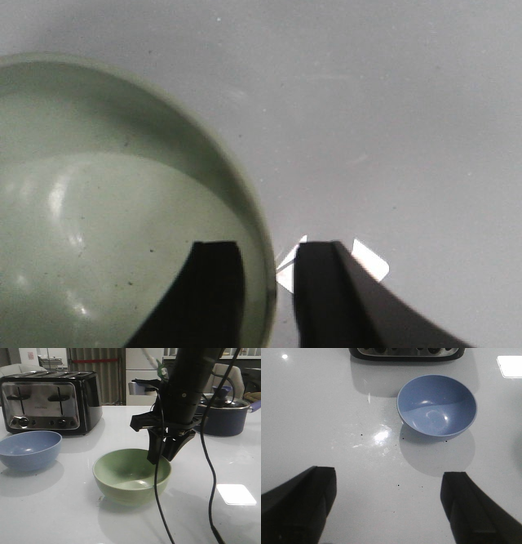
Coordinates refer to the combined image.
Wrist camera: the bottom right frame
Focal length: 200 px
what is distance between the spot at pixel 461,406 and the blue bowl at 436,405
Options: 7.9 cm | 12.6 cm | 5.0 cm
5.0 cm
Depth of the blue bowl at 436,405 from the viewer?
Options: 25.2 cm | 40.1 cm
40.1 cm
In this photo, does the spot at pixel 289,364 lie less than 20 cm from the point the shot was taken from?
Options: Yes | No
No
